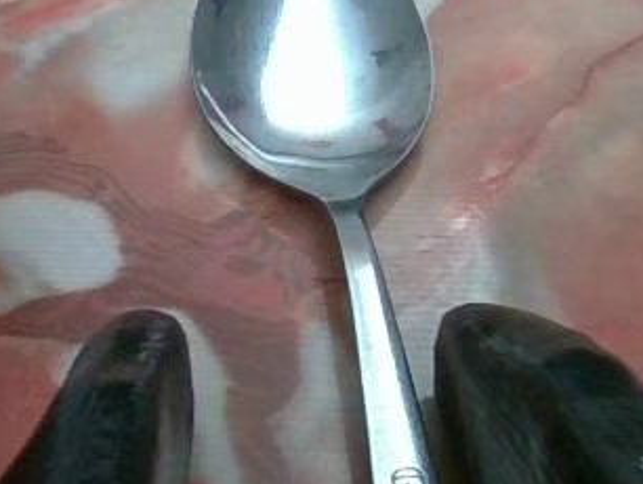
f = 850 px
If I'm looking through this camera, how far away is the spot at pixel column 515, row 464?
Answer: 0.086 meters
Checking: how far is the spot at pixel column 501, row 232 from my camera right now?
Answer: 0.133 meters
How far is the spot at pixel column 120, row 400 from me, looking through this camera?
Answer: 0.081 meters
I'd like to know which is nearer the camera: the spot at pixel column 328, row 66 or the spot at pixel column 141, row 320.
Answer: the spot at pixel column 141, row 320
Estimate the camera's range to the spot at pixel column 183, row 440.
Answer: 0.099 meters
Camera distance of the spot at pixel column 576, row 482?
Answer: 0.071 meters
Estimate how far the spot at pixel column 120, row 400 lies from the spot at pixel column 141, row 320 in the physical scene.
Answer: 0.024 meters
